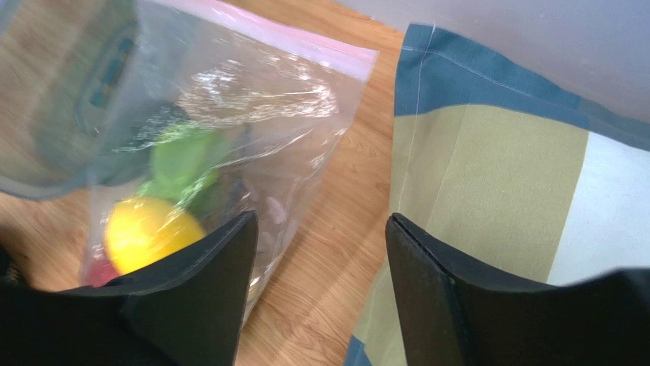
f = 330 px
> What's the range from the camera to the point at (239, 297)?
4.8 inches
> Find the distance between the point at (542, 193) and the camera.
7.2 inches
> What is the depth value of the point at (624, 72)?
10.1 inches
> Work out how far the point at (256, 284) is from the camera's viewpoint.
13.6 inches
